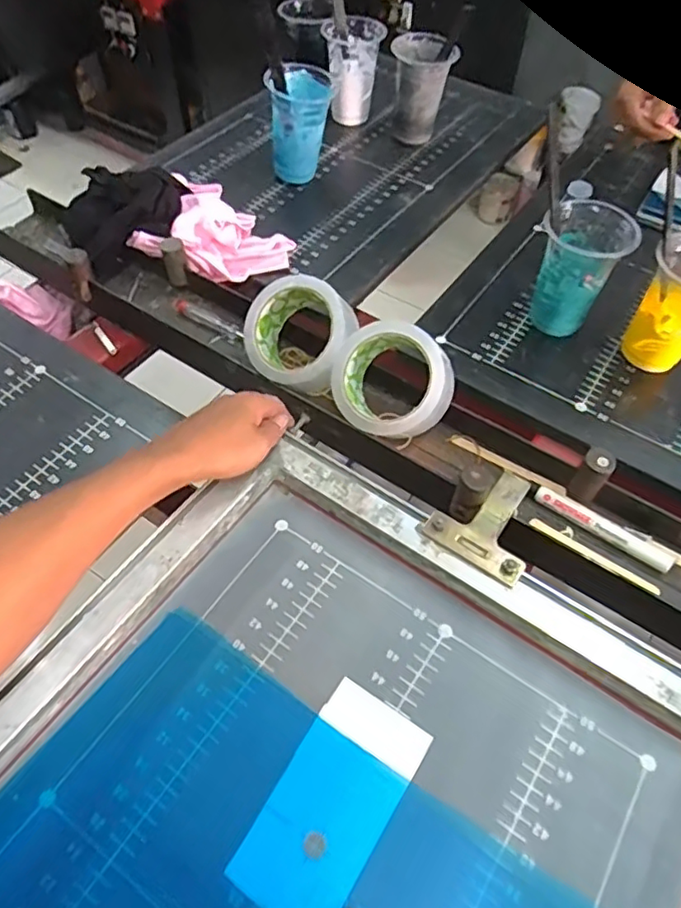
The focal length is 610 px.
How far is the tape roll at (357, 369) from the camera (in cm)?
54.9
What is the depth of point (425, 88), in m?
0.820
